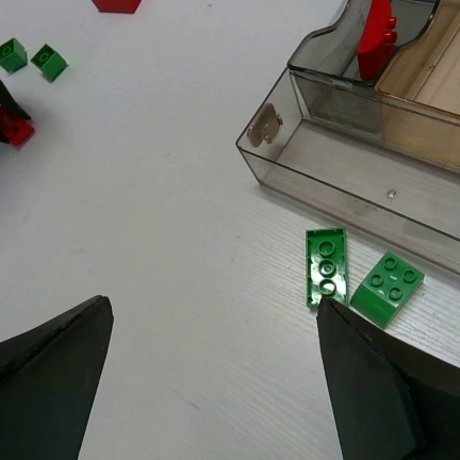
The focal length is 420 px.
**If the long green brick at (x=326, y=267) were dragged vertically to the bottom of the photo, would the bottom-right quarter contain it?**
yes

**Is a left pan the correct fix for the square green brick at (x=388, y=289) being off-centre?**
no

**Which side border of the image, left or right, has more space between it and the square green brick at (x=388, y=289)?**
left

